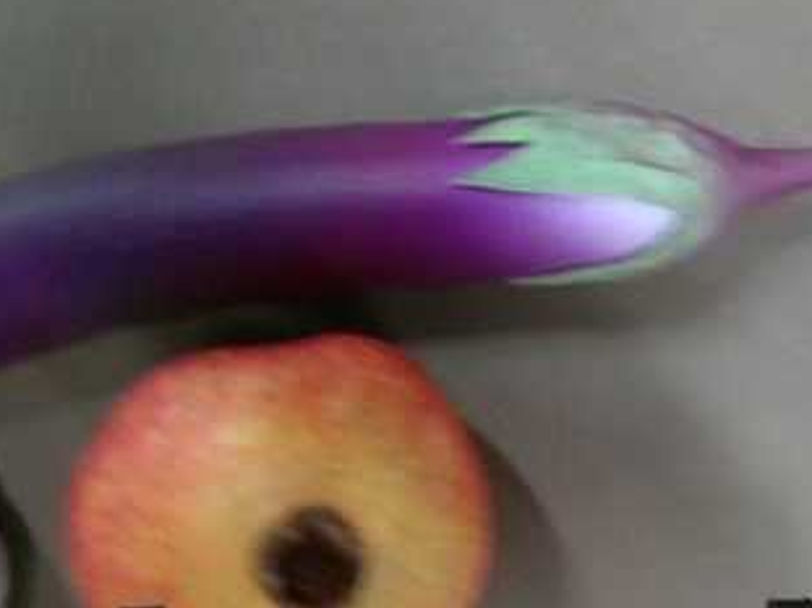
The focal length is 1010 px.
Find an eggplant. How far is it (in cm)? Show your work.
Position in the image: (549, 191)
Edge pixels: (284, 131), (311, 293)
Apparent span = sqrt((311 - 284)**2 + (293 - 131)**2) = 164 px
Real span ~ 3.6 cm
Distance = focal length * real span / apparent span = 1010 * 3.6 / 164 = 22.2 cm
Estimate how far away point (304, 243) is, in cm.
21.0
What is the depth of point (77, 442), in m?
0.249
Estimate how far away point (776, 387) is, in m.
0.219
